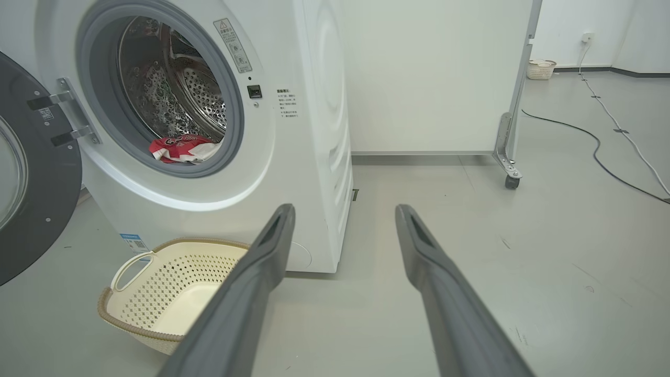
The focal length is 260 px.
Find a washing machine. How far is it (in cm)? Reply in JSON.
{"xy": [131, 72], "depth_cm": 53.5}
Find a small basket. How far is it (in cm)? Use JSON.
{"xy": [154, 307], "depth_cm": 58.5}
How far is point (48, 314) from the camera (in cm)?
63.3
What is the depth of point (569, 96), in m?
1.743
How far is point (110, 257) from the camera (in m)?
0.806
